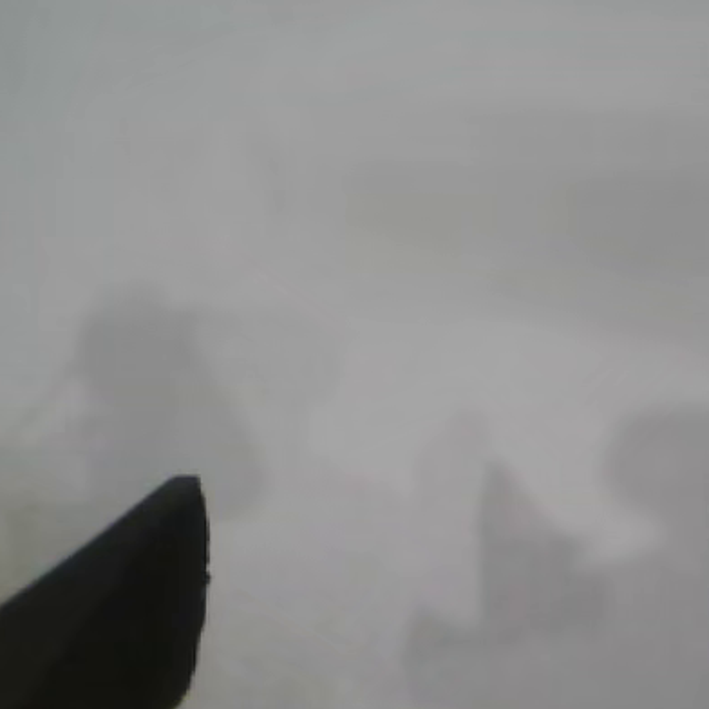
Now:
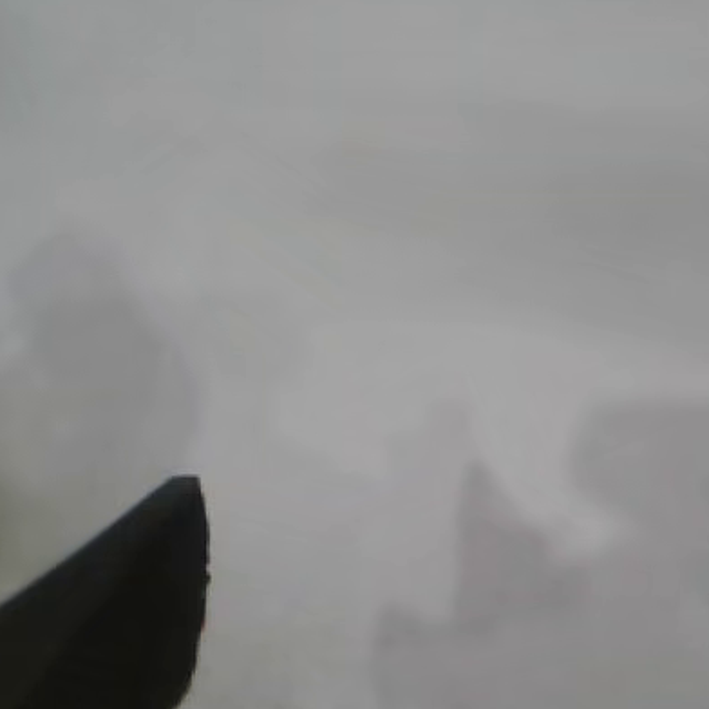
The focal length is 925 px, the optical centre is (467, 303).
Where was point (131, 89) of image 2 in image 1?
[159, 118]
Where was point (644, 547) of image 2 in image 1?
[668, 554]
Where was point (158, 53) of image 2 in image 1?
[184, 82]
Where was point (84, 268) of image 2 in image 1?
[117, 293]
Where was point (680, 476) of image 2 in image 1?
[702, 483]
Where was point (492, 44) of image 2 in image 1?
[507, 61]
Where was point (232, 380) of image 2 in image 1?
[262, 398]
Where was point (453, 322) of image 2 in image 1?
[474, 336]
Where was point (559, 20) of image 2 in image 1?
[572, 36]
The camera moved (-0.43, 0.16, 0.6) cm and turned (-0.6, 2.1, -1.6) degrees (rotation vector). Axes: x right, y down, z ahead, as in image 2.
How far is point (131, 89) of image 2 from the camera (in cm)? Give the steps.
Match in image 1: (159, 118)
Lens distortion: small
With the camera's turn undone = (159, 118) rotated by (0.6, -2.1, 1.6) degrees = (126, 96)
Disparity in y = 96 - 89 = 7 px, too small to triangulate
Depth by eye ≈ 39.7 cm
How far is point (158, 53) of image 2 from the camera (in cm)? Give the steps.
Match in image 1: (184, 82)
Lens distortion: small
With the camera's turn undone = (184, 82) rotated by (0.6, -2.1, 1.6) degrees = (152, 61)
Disparity in y = 61 - 53 = 8 px, too small to triangulate
Depth by eye ≈ 40.2 cm
